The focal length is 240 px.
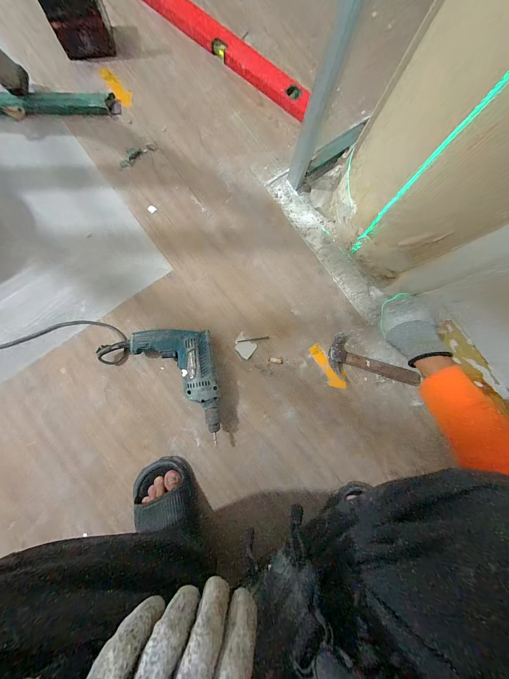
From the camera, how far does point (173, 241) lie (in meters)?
0.57

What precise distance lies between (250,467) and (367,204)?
0.60 m

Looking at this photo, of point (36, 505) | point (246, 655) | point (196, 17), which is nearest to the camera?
point (246, 655)

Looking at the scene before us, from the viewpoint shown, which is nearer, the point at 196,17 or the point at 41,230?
the point at 41,230

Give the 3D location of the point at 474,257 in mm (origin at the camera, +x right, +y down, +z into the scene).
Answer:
(359, -134, 392)

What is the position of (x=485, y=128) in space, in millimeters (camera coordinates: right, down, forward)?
(257, -235, 268)

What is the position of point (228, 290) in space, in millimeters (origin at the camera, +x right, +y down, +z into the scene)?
(-63, -117, 571)

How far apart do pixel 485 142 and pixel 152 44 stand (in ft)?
2.72

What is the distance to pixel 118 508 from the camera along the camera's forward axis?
1.679 feet

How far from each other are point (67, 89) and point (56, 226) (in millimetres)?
336

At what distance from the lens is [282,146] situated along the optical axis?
1.984 feet

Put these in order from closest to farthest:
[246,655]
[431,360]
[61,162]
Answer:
1. [246,655]
2. [431,360]
3. [61,162]

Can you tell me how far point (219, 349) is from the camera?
0.55 m

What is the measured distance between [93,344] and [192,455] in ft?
1.08

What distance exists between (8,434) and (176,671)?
0.63 metres

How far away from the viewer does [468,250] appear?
397 millimetres

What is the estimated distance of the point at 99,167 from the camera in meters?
0.57

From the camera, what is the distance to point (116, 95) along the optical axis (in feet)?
1.94

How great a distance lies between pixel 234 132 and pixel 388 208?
0.44 metres

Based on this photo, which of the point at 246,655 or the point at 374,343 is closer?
the point at 246,655

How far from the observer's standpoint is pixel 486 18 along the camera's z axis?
24.4 centimetres

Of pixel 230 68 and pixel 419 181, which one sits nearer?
pixel 419 181

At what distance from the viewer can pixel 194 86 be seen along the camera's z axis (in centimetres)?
61.4
